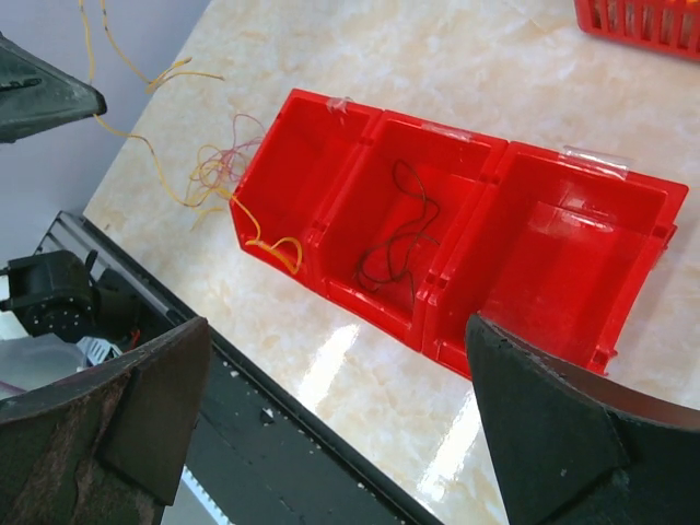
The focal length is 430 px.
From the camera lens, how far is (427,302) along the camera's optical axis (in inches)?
12.65

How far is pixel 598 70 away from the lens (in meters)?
0.392

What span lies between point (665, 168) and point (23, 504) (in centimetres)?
43.1

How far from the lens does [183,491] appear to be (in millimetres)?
460

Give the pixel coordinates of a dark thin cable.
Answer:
(399, 224)

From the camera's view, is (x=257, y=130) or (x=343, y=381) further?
(x=257, y=130)

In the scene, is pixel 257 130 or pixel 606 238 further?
pixel 257 130

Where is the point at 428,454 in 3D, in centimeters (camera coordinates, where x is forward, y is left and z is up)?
(36.4, -6.7, -16.1)

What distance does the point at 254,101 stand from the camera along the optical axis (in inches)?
23.49

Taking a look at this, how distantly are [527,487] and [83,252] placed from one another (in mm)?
744

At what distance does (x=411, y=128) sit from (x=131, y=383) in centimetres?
32.9

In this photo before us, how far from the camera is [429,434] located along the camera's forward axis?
1.209 ft

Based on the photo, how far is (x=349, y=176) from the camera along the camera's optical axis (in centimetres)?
38.4

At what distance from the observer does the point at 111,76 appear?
702 mm

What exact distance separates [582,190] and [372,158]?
0.173 meters

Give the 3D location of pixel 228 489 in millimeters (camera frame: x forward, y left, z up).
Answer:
(432, 124, -227)

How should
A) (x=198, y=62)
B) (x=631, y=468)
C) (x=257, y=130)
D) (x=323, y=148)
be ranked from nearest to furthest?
(x=631, y=468) < (x=323, y=148) < (x=257, y=130) < (x=198, y=62)

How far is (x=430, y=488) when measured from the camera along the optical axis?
35.6cm
